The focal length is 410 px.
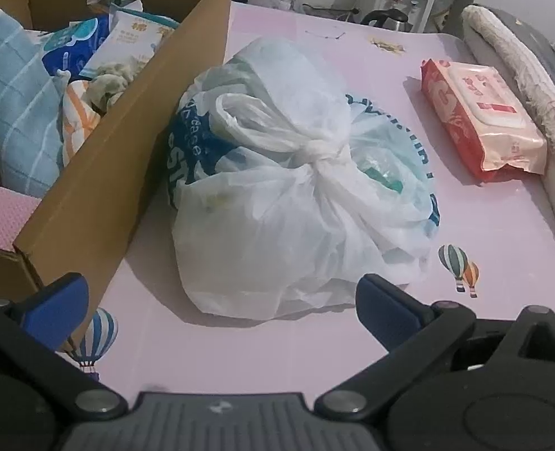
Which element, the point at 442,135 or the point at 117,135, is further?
the point at 442,135

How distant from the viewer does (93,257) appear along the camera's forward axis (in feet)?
0.723

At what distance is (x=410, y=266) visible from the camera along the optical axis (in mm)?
292

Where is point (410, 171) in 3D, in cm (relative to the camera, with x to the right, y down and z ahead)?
(9.7, -3.7, 29.6)

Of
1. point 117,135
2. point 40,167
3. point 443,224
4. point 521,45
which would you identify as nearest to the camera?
point 117,135

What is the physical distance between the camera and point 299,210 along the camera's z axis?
0.235 m

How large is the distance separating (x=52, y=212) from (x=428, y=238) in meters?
0.250

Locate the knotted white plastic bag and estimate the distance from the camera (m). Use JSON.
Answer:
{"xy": [299, 197], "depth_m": 0.240}

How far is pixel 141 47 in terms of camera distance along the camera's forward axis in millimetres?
355

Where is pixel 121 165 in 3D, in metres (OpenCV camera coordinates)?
(-0.089, -0.034, 0.229)

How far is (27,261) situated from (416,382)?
0.493ft

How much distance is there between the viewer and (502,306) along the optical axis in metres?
0.323

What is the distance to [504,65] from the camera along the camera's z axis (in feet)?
1.676

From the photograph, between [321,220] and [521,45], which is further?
[521,45]

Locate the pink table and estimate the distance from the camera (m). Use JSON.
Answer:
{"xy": [327, 27], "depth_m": 0.615}

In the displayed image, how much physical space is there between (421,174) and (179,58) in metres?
0.199

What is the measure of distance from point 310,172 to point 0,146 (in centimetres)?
22.3

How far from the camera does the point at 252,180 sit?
0.240m

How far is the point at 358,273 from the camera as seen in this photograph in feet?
0.865
